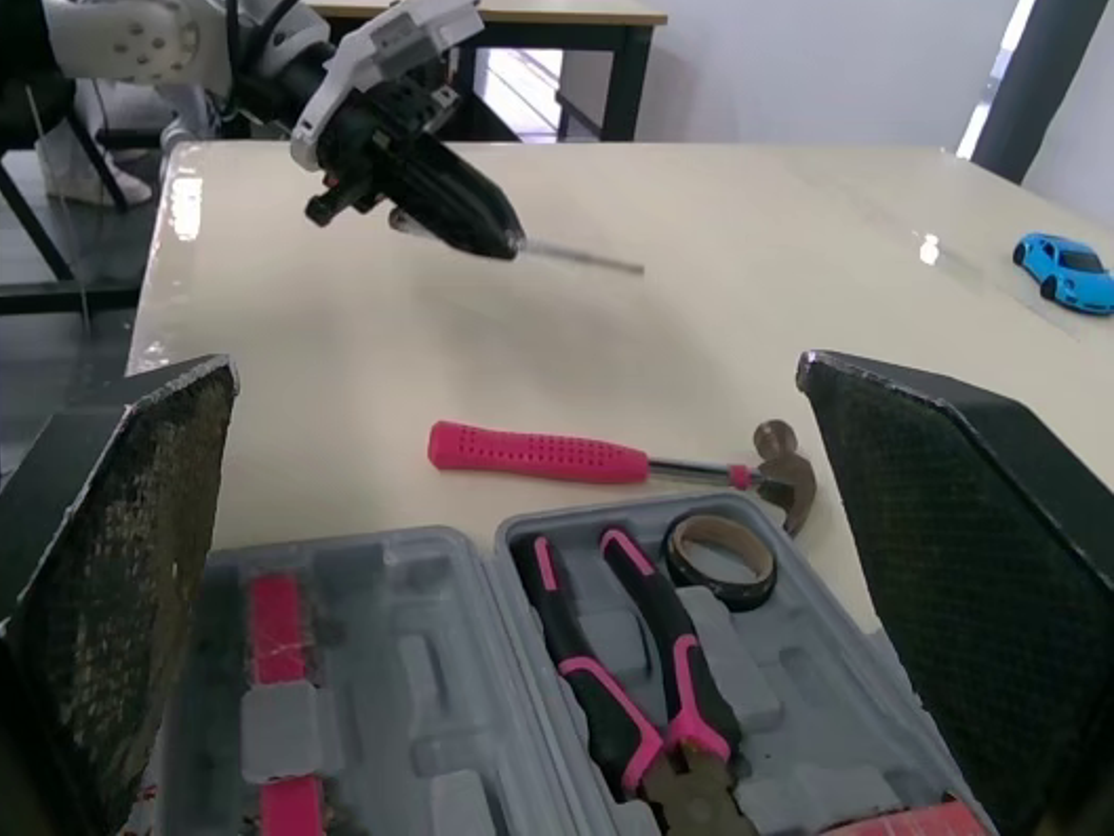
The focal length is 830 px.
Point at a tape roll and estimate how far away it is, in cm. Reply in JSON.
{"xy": [704, 529], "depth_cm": 33.1}
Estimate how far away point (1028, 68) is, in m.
0.797
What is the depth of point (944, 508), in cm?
7.4
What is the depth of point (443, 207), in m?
0.395
